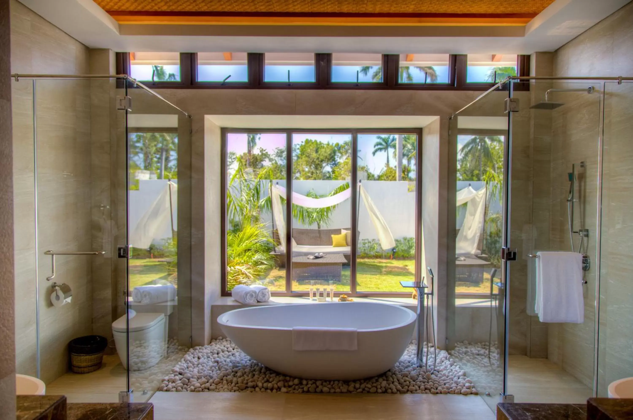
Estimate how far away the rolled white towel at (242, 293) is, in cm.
425.4
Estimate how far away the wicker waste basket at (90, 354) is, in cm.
283.2
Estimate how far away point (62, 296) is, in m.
2.893
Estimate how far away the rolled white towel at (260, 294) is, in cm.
430.1
